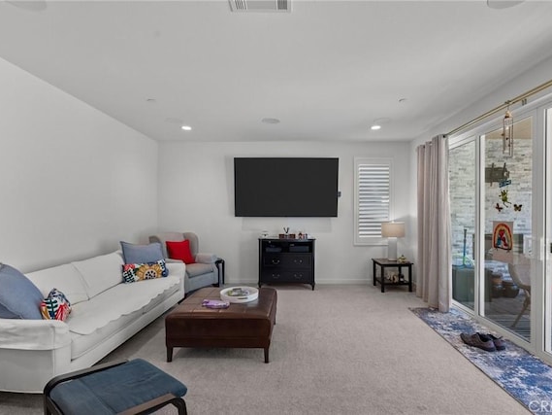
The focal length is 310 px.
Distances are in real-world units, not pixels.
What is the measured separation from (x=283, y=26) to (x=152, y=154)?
4.25 metres

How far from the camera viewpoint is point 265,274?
5.41 meters

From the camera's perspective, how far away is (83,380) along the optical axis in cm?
190

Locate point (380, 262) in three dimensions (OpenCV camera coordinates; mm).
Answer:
(1760, 926, 5172)

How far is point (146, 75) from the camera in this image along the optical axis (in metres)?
2.95

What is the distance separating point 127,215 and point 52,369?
2.90 m

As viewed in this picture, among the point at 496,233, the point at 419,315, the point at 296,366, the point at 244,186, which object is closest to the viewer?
the point at 296,366

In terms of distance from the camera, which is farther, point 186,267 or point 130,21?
point 186,267

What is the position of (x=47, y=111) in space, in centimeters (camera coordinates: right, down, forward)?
(-228, -96, 322)

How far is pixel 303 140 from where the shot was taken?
18.7 ft

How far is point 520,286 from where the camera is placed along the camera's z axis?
9.95 ft

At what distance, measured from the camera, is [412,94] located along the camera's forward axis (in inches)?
132

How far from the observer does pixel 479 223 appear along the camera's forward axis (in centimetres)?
363

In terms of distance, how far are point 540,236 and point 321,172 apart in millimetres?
3421

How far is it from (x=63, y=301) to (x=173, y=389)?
4.96 ft

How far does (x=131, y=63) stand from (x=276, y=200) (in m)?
3.38

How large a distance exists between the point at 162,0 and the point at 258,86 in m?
1.37

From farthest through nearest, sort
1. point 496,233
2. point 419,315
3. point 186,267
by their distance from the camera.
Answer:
point 186,267 > point 419,315 > point 496,233

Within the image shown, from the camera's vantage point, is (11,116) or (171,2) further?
(11,116)

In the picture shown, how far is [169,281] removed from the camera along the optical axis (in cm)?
396

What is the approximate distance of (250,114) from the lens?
4134 mm

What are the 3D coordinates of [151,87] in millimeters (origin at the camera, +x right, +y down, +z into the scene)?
(-1269, -1224, 3260)

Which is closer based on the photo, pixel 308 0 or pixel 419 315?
pixel 308 0
